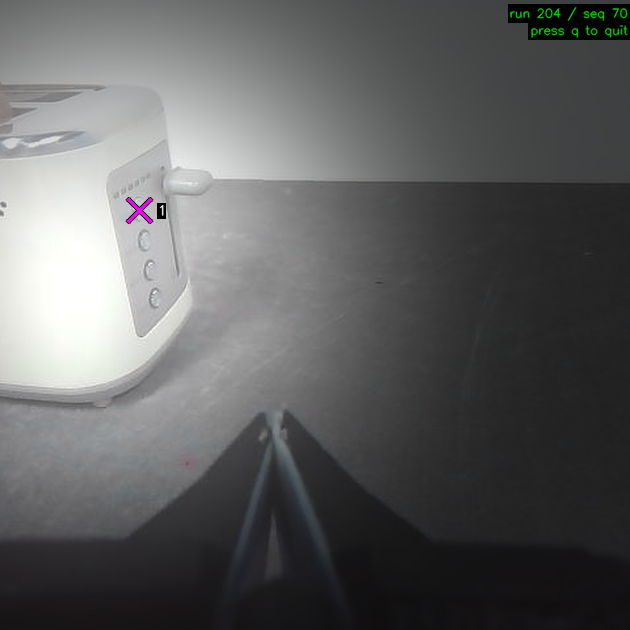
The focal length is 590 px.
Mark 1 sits 36.5 centimeters from the camera.
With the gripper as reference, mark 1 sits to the left.
